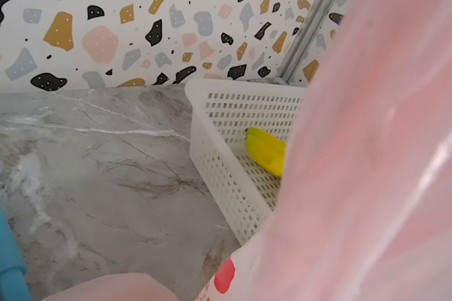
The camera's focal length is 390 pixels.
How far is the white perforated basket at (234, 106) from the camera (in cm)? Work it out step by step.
Physical size ≈ 21.1 cm
Opposite edges: (231, 227), (246, 82)
Size in the image = sqrt((246 - 231)^2 + (227 - 82)^2) = 146 px
Distance = focal length * physical size / size in the image = 390 * 21.1 / 146 = 56.4 cm
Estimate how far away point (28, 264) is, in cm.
35.8
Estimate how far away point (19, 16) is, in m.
0.464
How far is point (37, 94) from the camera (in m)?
0.512
